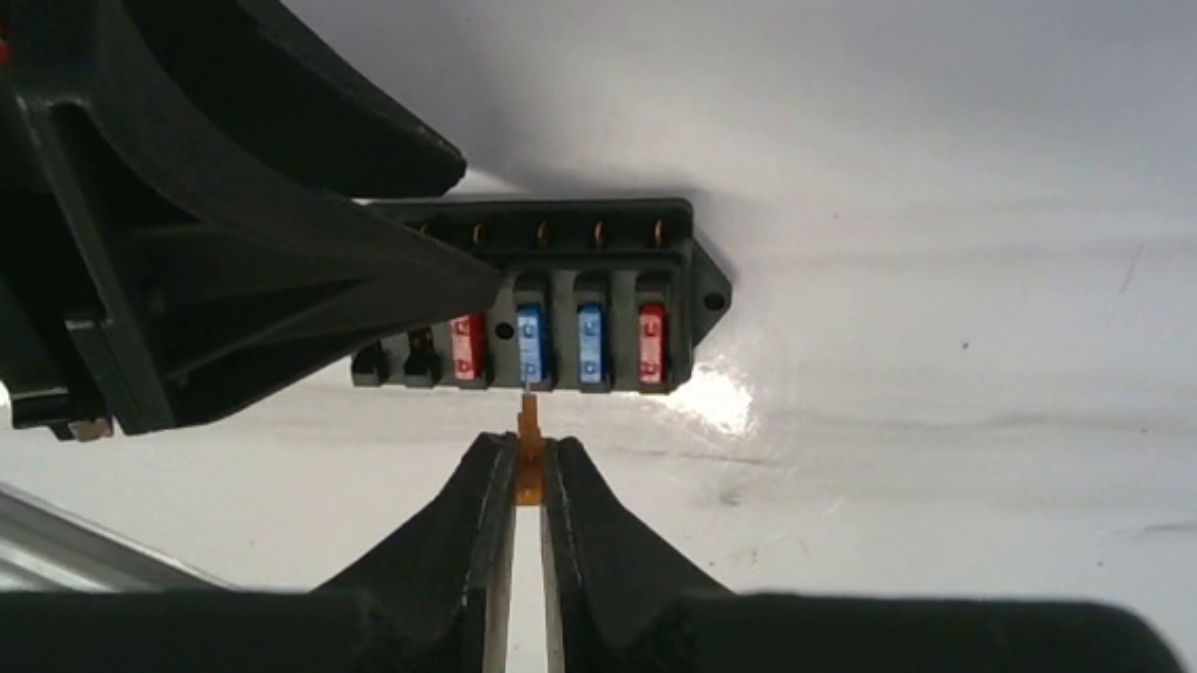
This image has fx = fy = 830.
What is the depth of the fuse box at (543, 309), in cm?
21.8
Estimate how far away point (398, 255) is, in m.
0.168
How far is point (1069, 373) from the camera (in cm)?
22.0
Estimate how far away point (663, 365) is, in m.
0.206
